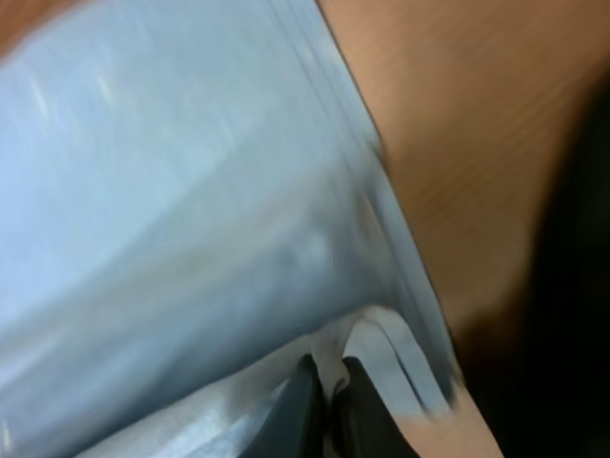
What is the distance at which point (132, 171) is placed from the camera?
193 mm

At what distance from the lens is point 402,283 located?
7.02 inches

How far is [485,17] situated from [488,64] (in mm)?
17

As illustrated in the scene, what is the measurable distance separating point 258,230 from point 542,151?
11.9 cm

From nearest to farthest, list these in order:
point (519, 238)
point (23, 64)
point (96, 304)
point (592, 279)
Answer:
point (592, 279) → point (519, 238) → point (23, 64) → point (96, 304)

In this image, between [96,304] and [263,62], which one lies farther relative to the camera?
[96,304]

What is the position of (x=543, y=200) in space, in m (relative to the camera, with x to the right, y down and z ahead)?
(0.093, -0.011, 0.157)

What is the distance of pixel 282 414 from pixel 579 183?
0.137 m

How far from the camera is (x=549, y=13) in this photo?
0.473 feet

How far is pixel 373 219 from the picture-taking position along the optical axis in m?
0.175

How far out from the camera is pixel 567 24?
0.143 m

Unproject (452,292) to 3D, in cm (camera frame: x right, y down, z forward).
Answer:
(6.2, 2.7, 17.4)

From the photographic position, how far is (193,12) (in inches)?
6.73

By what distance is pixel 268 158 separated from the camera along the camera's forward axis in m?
0.178

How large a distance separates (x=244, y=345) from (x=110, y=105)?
12.4cm

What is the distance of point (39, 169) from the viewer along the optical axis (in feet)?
0.663

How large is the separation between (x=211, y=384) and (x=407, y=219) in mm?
124

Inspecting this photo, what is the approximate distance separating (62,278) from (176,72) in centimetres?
11.7

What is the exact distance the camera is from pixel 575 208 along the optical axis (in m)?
0.147

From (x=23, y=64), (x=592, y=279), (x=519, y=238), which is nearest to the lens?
(x=592, y=279)

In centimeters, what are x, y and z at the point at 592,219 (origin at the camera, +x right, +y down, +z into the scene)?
(10.3, -0.3, 14.4)

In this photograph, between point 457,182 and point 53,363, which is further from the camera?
point 53,363

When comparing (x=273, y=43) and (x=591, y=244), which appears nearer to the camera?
(x=591, y=244)
